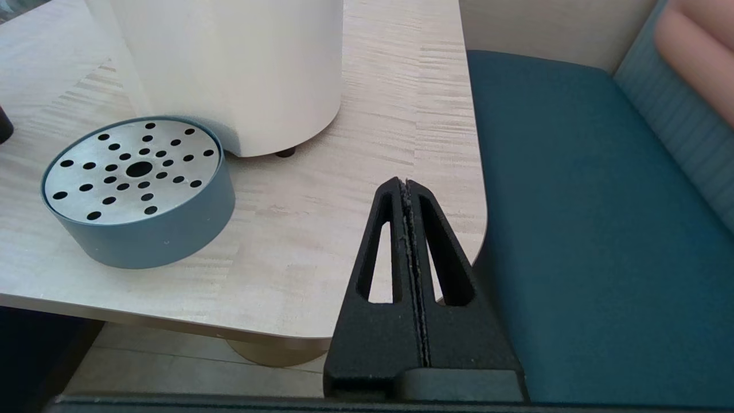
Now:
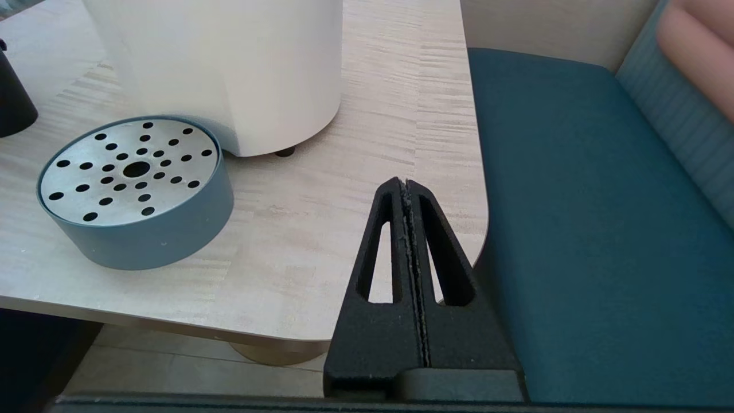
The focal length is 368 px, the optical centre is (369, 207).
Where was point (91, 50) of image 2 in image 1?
[93, 52]
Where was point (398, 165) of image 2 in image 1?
[398, 165]
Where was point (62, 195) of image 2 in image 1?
[65, 194]
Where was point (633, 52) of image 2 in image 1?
[631, 54]
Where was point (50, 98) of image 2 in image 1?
[53, 99]
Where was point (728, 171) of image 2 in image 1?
[726, 172]
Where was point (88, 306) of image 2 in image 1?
[91, 304]
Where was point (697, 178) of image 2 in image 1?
[694, 179]
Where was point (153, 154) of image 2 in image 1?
[156, 154]
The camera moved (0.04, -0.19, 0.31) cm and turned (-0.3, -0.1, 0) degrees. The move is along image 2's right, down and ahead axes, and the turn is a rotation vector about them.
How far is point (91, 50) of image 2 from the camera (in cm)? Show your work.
Same point in image 1: (93, 52)
Lens distortion: small
Without the rotation = (93, 52) rotated by (0.3, 0.1, 0) degrees = (93, 50)
Shift in x = 93 - 91 = 2 px, too small to triangulate
Depth ≈ 49.3 cm
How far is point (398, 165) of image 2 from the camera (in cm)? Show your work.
Same point in image 1: (398, 165)
Lens distortion: small
Without the rotation = (398, 165) rotated by (0.3, 0.1, 0) degrees = (399, 163)
Shift in y = 163 - 165 = -2 px, too small to triangulate
Depth ≈ 34.2 cm
